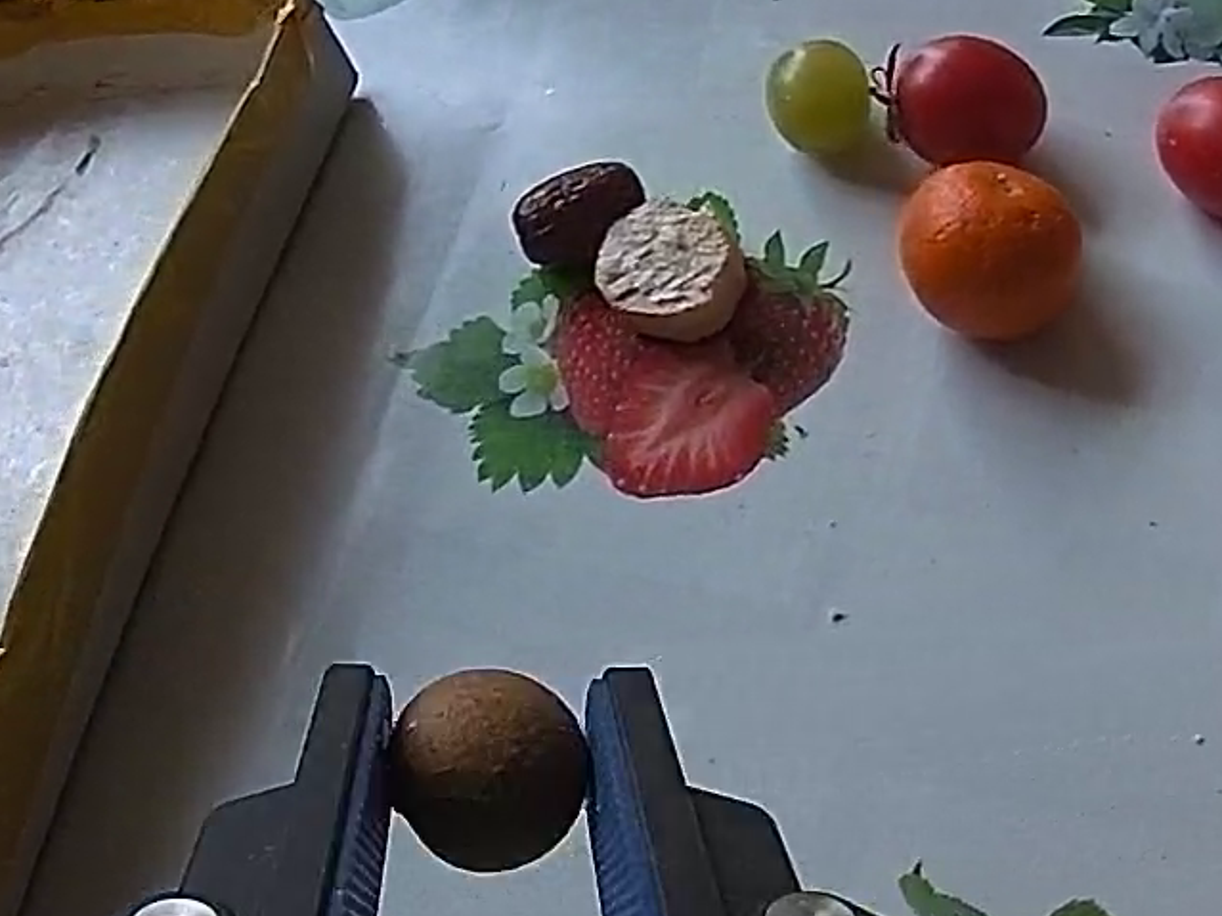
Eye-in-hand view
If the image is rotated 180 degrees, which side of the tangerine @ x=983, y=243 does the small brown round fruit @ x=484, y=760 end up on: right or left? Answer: right
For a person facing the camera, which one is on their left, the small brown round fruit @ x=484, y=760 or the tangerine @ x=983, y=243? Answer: the tangerine
